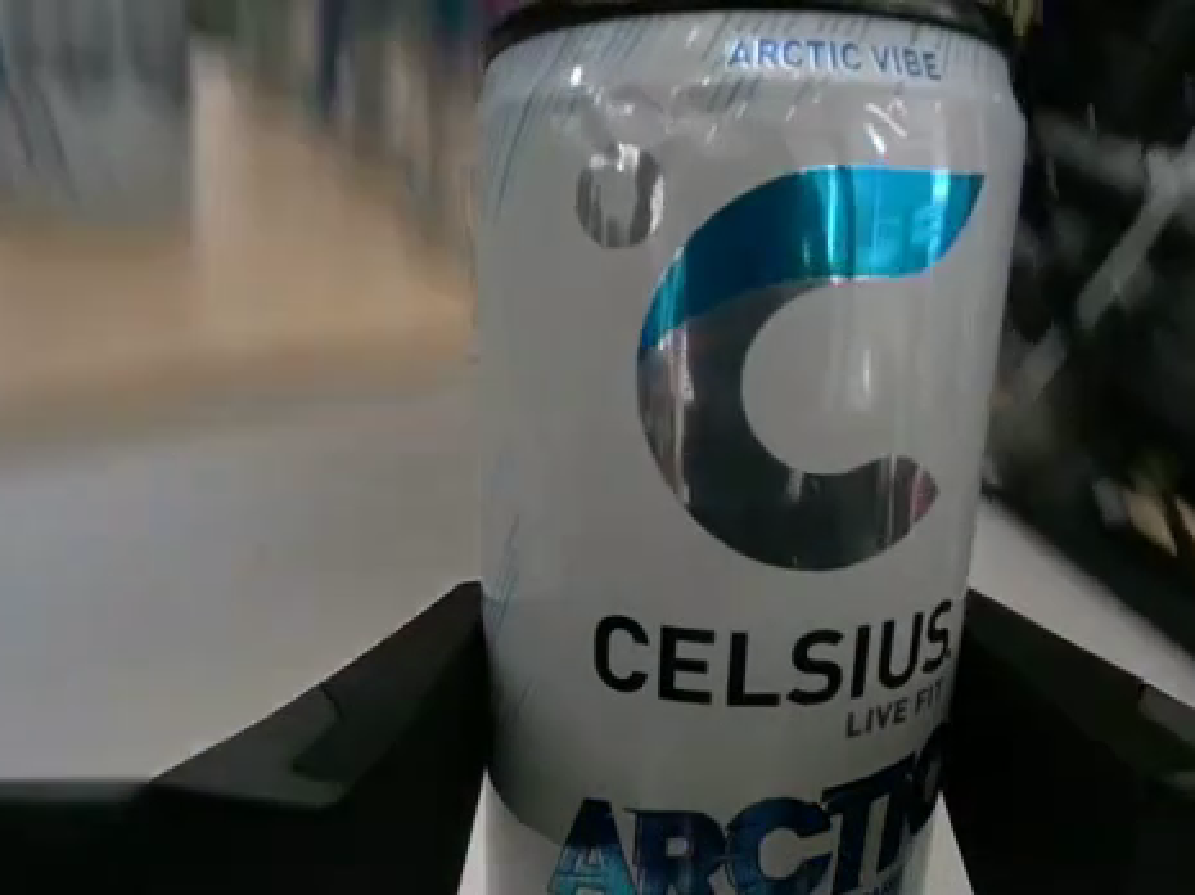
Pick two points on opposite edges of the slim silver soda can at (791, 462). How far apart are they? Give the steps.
Actual size ~ 4.7 cm
Edge pixels: (486, 462), (977, 462)
Size in the image = 977 - 486 = 491 px
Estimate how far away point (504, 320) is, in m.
0.077
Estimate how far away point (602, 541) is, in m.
0.074
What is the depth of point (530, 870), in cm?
8.5
